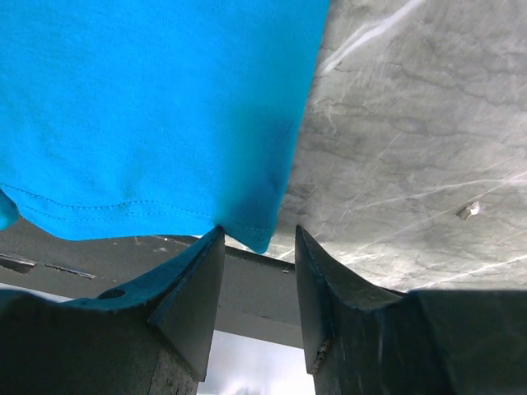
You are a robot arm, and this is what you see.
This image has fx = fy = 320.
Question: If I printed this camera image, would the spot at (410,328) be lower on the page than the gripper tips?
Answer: yes

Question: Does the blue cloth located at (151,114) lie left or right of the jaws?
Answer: left

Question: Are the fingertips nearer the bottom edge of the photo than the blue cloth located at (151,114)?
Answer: yes

